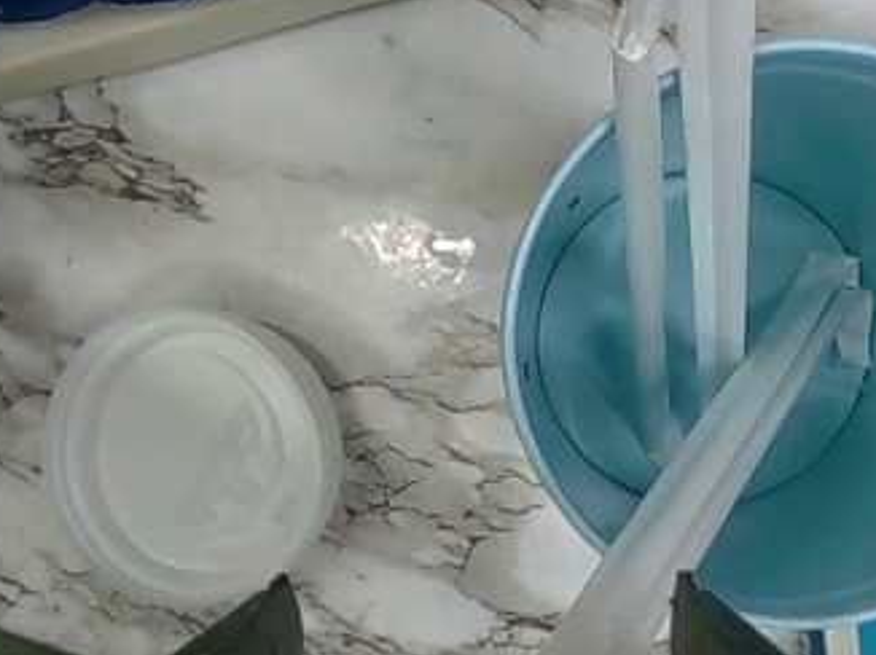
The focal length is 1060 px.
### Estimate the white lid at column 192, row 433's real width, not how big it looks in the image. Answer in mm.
It measures about 93 millimeters.

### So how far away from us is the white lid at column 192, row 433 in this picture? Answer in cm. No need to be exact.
33 centimeters.

